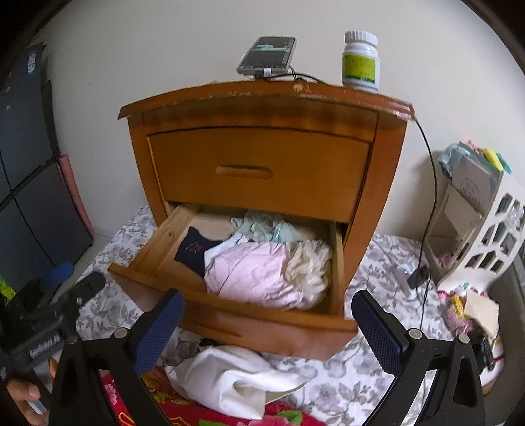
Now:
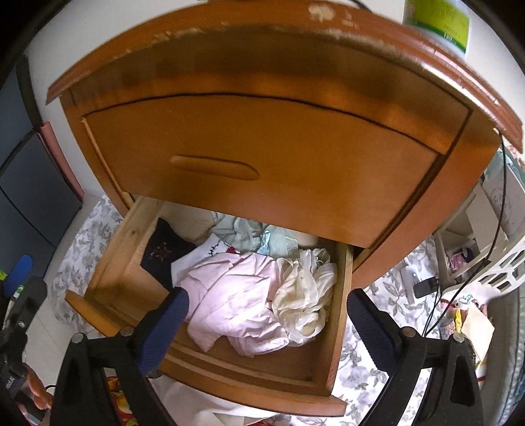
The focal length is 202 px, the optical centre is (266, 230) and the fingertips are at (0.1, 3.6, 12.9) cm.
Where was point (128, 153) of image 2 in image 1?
[181, 165]
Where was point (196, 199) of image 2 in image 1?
[229, 198]
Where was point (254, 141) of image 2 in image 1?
[269, 152]
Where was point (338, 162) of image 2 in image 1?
[315, 159]
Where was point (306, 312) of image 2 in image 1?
[312, 274]
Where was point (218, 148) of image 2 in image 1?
[248, 159]
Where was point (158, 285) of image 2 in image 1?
[190, 271]
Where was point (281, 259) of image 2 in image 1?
[289, 242]
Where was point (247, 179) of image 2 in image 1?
[265, 178]
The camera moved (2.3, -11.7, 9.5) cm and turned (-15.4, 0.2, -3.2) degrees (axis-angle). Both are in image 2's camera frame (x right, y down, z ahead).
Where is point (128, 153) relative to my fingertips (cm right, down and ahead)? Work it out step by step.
In image 1: (181, 165)
Lens distortion: too large to triangulate
Depth ~ 19.2 cm
Right of the camera ~ -17.0 cm
Down from the camera ~ -9.5 cm
Offset = (right, down, depth) - fingertips = (-17.0, -9.5, 19.2) - (0.1, 3.6, 12.9) = (-17.1, -13.1, 6.3) cm
Between the fingers? no
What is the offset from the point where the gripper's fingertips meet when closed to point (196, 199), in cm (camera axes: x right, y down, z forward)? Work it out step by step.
In image 1: (229, 198)
Lens distortion: small
With the camera's turn undone = (229, 198) rotated by (15.4, -0.2, 3.2) degrees = (229, 136)
Shift in y = 136 - 199 = -63 px
Pixels from centre = 136 - 230 = -94 px
Depth = (focal length * move down - pixels from centre * move ahead) / shift = (202 * (-11.7) - (-94) * 9.5) / (-63) = (-2363.4 - (-893)) / (-63) = -1470.4 / (-63) = 23.3 cm
Right of the camera ~ -8.5 cm
Down from the camera ~ -3.8 cm
Offset = (right, down, depth) - fingertips = (-8.5, -3.8, 23.3) - (0.1, 3.6, 12.9) = (-8.6, -7.4, 10.4) cm
Between the fingers? no
